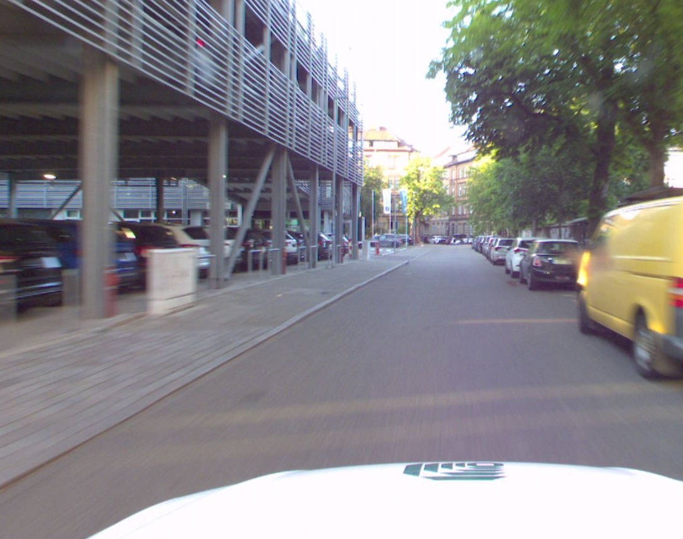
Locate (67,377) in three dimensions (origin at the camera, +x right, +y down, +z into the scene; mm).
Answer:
(-2814, 1112, 7270)

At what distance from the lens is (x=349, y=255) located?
123ft

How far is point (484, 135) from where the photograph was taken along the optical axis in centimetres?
2461

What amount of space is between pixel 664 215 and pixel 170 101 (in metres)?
13.3

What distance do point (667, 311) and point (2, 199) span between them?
173ft

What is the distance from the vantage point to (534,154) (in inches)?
1078

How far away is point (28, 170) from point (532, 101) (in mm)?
25816

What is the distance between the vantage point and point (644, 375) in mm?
6190

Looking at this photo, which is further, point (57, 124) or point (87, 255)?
point (57, 124)

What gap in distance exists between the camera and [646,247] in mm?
6278

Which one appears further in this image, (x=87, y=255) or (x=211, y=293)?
(x=211, y=293)

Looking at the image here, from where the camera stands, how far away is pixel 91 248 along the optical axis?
1114 centimetres

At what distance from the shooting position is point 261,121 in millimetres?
20946

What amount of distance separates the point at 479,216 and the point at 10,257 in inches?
2492

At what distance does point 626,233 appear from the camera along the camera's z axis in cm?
703

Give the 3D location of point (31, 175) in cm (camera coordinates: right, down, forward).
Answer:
(-1790, -568, 4007)

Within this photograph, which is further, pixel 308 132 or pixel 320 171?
pixel 320 171

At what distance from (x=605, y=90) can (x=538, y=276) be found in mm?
5295

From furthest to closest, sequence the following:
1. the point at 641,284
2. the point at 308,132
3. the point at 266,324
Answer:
the point at 308,132 → the point at 266,324 → the point at 641,284

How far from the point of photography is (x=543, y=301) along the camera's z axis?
1330cm

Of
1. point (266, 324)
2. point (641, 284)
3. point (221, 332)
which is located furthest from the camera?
point (266, 324)

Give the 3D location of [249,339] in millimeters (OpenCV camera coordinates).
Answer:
(-1218, 994, 9390)

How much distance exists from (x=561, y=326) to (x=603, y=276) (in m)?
2.02
